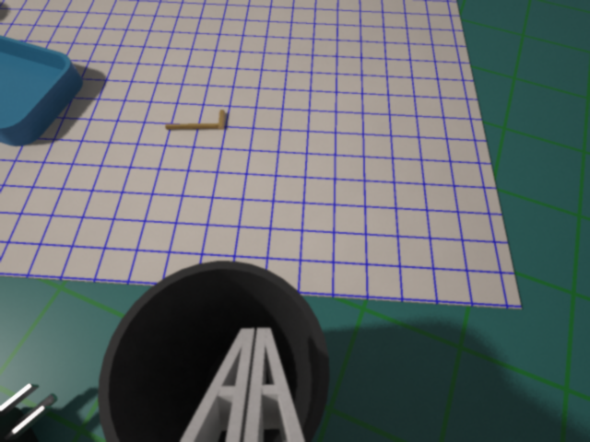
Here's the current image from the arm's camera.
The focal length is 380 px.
| depth to the surface at column 508, row 237 | 0.236 m. |
| straight-line distance the cup at column 194, row 343 to the surface at column 99, row 235 | 0.111 m. |
| measured depth of the hex key at column 199, row 125 | 0.267 m. |
| camera-nearest of the surface at column 99, row 235 and the cup at column 194, row 343 | The cup at column 194, row 343. |
| camera-to-surface at column 497, row 56 distance | 0.310 m. |
